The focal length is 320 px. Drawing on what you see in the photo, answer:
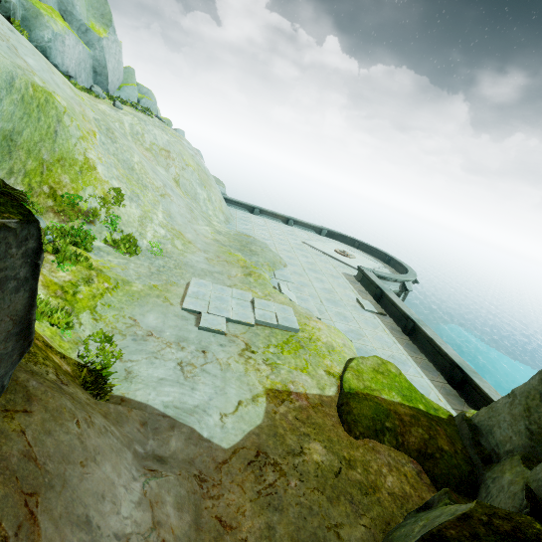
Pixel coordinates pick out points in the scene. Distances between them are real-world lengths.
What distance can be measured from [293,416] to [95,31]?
2855 cm

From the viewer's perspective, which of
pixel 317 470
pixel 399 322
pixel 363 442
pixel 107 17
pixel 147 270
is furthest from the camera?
pixel 107 17

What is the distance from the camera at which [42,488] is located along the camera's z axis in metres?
2.77

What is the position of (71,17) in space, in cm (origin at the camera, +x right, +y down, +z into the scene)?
(-1356, -1716, 2160)

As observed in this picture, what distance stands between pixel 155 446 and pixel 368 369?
6834mm

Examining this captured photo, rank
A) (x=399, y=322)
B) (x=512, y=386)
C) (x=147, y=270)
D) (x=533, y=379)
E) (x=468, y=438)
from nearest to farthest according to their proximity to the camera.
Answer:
1. (x=533, y=379)
2. (x=468, y=438)
3. (x=147, y=270)
4. (x=399, y=322)
5. (x=512, y=386)

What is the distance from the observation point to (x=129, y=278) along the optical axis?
34.5ft

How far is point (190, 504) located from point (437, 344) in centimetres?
1231

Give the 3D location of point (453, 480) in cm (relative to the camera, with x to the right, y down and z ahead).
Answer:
(405, 465, 704)

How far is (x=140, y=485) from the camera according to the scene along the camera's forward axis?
4.11 meters

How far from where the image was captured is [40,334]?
556cm

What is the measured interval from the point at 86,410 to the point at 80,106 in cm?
1487

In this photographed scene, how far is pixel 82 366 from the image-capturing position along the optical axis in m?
5.70

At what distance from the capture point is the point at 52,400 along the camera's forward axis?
3.31 metres

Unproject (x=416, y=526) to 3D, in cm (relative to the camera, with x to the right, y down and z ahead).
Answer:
(227, 401, 496)

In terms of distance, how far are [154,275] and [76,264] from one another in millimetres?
2966

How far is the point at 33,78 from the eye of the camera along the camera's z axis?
39.0 ft

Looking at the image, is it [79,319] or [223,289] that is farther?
[223,289]

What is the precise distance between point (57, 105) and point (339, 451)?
14809 mm

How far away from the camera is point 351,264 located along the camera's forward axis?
25697mm

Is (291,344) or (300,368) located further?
(291,344)

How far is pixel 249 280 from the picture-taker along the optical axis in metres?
14.0
